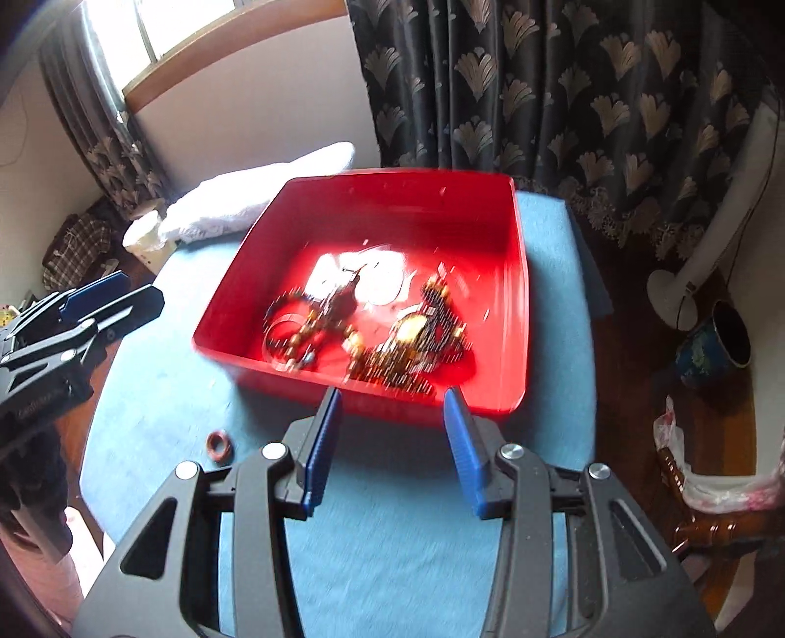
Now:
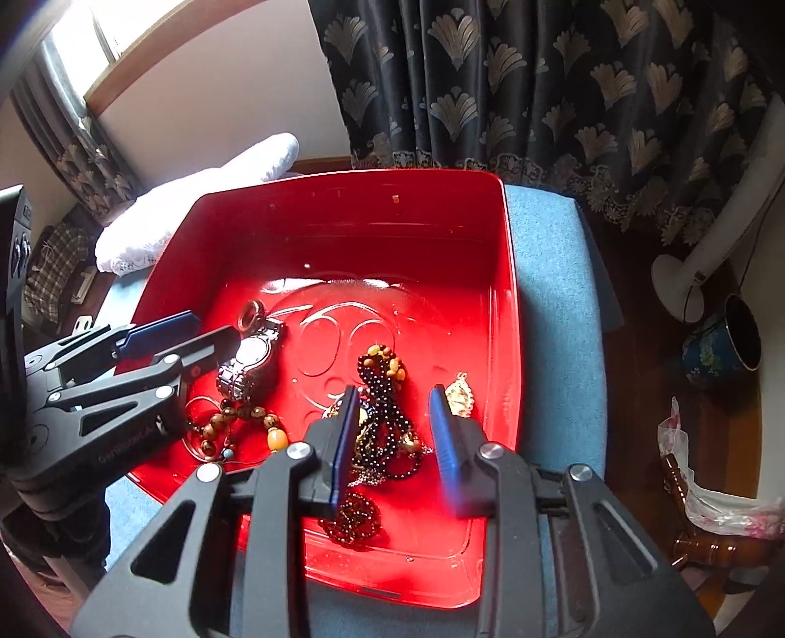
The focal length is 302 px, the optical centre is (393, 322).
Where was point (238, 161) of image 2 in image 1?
[306, 159]
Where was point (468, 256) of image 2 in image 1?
[488, 234]
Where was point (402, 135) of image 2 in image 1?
[426, 156]
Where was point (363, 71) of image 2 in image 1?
[395, 97]
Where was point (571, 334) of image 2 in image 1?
[560, 282]
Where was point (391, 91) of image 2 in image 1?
[420, 116]
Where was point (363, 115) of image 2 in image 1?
[393, 136]
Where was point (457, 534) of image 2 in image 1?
hidden
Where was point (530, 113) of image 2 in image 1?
[538, 140]
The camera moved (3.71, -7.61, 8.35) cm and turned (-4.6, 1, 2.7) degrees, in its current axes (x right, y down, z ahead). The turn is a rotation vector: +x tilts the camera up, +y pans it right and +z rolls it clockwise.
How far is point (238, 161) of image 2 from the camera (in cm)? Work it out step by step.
Match in image 1: (306, 159)
Lens distortion: too large to triangulate
Estimated depth ≈ 28.9 cm
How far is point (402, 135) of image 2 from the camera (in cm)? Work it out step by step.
Match in image 1: (426, 156)
Lens distortion: too large to triangulate
Estimated depth ≈ 65.5 cm
